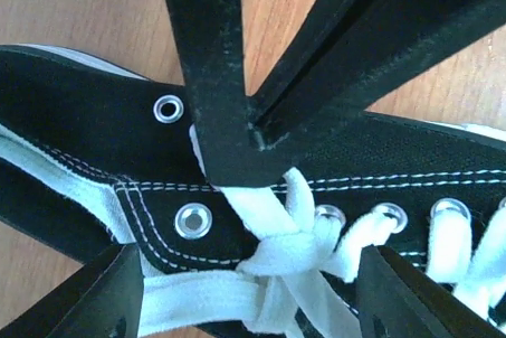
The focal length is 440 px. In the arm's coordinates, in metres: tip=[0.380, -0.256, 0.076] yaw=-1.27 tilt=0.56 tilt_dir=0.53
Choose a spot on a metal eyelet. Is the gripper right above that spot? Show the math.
Metal eyelet: at (192, 221)
Going straight down, the gripper lands at: (252, 268)
Offset right in the picture: about -0.017 m
Offset up in the picture: about 0.009 m
Picture right, in the arm's axes = (cos(yaw), sin(yaw)) = (cos(-1.27), sin(-1.27)) = (0.296, -0.955)
Picture up, in the arm's axes = (-sin(yaw), cos(yaw)) = (0.955, 0.296)
Move = offset right * picture right + offset up * picture up = -0.017 * (0.296, -0.955) + 0.009 * (0.955, 0.296) = (0.004, 0.019) m
Target = tip + move = (0.380, -0.256) + (0.004, 0.019) = (0.384, -0.237) m
Length of the move = sqrt(0.004^2 + 0.019^2) = 0.019 m
Lined up (within 0.02 m)? 0.019 < 0.02, so yes
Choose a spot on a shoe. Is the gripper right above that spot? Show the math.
Shoe: at (68, 146)
Going straight down, the gripper lands at: (252, 268)
Offset right in the picture: about -0.059 m
Offset up in the picture: about 0.029 m
Picture right, in the arm's axes = (cos(yaw), sin(yaw)) = (cos(-1.27), sin(-1.27)) = (0.296, -0.955)
Picture up, in the arm's axes = (-sin(yaw), cos(yaw)) = (0.955, 0.296)
Move = offset right * picture right + offset up * picture up = -0.059 * (0.296, -0.955) + 0.029 * (0.955, 0.296) = (0.010, 0.065) m
Target = tip + move = (0.380, -0.256) + (0.010, 0.065) = (0.390, -0.191) m
Length of the move = sqrt(0.010^2 + 0.065^2) = 0.066 m
Lined up (within 0.02 m)? 0.066 >= 0.02, so no
